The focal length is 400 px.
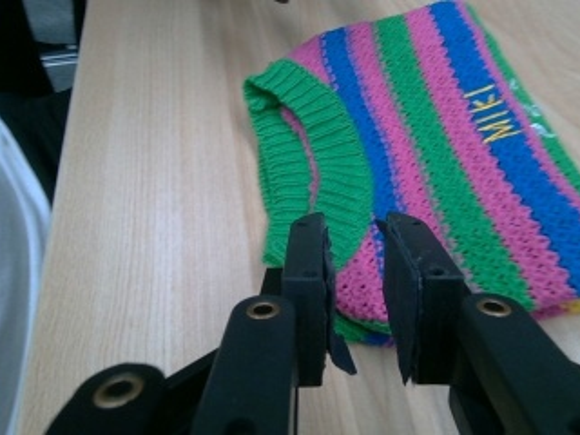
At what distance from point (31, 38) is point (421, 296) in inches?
18.44

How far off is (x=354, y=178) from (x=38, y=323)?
13.5 cm

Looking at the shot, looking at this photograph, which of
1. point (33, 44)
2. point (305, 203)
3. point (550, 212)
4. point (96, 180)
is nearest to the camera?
point (550, 212)

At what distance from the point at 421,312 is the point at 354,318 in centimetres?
6.1

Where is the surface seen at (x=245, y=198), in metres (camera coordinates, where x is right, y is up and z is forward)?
(-0.020, 0.009, 0.181)

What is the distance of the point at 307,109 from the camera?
18.4 centimetres

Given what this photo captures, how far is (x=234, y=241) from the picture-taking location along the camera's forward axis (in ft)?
0.56

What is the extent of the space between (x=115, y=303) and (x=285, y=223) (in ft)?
0.24

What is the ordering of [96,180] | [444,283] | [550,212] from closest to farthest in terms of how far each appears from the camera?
[444,283] → [550,212] → [96,180]

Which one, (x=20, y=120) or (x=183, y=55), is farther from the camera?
(x=20, y=120)

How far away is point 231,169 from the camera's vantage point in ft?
0.62

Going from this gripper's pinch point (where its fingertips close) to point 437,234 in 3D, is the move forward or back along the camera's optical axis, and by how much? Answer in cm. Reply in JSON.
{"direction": "forward", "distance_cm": 3.4}

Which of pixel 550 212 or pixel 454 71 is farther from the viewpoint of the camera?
pixel 454 71

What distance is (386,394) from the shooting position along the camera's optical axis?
135 mm

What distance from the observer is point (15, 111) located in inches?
11.03

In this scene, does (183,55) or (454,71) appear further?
(183,55)

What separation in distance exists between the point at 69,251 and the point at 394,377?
14.1 centimetres

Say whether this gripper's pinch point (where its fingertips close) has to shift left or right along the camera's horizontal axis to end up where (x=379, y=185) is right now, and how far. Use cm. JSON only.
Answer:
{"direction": "right", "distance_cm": 1.9}

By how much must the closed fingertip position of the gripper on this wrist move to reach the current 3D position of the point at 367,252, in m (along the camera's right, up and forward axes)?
(0.009, -0.006, 0.028)

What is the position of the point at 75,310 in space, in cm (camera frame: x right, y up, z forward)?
(-8.3, -3.6, 15.9)

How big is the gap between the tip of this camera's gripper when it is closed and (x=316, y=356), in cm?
4.5

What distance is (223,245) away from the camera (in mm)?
169

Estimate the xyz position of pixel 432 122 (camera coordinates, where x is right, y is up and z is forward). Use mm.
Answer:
(64, 43, 171)

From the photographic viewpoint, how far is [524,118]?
0.523ft

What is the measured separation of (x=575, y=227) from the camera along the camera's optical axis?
13.2cm

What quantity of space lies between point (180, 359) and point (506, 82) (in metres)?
0.18

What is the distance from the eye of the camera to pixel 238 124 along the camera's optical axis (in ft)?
0.67
